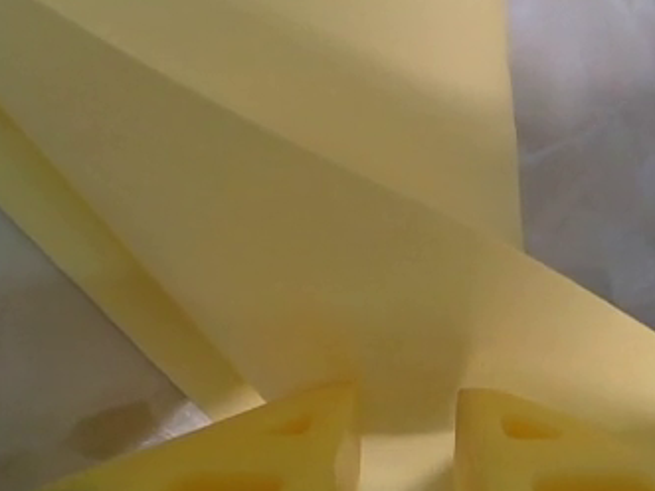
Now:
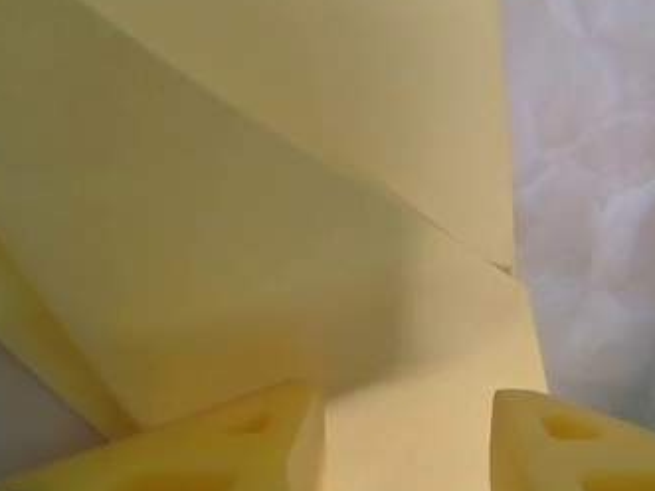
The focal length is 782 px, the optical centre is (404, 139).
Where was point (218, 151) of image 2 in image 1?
[352, 67]
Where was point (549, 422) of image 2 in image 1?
on the gripper
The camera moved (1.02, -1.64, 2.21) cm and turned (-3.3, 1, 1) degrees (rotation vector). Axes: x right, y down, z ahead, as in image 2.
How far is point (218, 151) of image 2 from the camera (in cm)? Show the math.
In image 1: (352, 67)
Lens distortion: small
Corrected for the turn = (352, 67) rotated by (3.3, -1, -1) degrees = (336, 22)
Disparity in y = 22 − 151 = -129 px
Pixels from centre = 22 − 139 = -117 px
Depth = (focal length × move down − pixels from centre × move ahead) ÷ disparity = (782 × (-1.64) − (-117) × 2.21) ÷ (-129) = (-1282.48 − (-258.57)) ÷ (-129) = -1023.91 ÷ (-129) = 7.9 cm
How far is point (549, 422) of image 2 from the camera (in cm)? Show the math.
In image 1: it moves with the camera, so can't triangulate
Depth ≈ 8.1 cm
